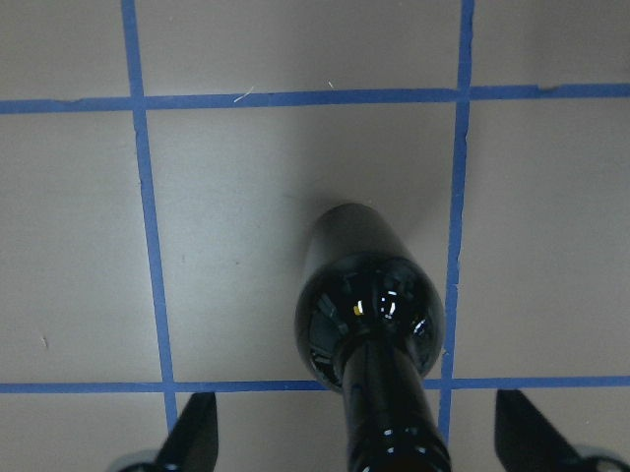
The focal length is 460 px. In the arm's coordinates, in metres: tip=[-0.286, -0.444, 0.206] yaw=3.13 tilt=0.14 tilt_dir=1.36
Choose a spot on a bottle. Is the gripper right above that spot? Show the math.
Bottle: pixel (368, 314)
Where the gripper would land: (352, 400)
Offset right in the picture ≈ 0.008 m
Offset up in the picture ≈ 0.016 m
Picture right, in the arm's axes = (cos(yaw), sin(yaw)) = (cos(3.13), sin(3.13)) = (-1.000, 0.012)
Picture up, in the arm's axes = (-sin(yaw), cos(yaw)) = (-0.012, -1.000)
Move = offset right · picture right + offset up · picture up = 0.008 · (-1.000, 0.012) + 0.016 · (-0.012, -1.000) = (-0.008, -0.016) m
Goal = tip + move = (-0.286, -0.444) + (-0.008, -0.016) = (-0.294, -0.460) m
Distance to move = √((-0.008)² + (-0.016)²) = 0.018 m
Lined up (within 0.02 m)? 0.018 < 0.02, so yes
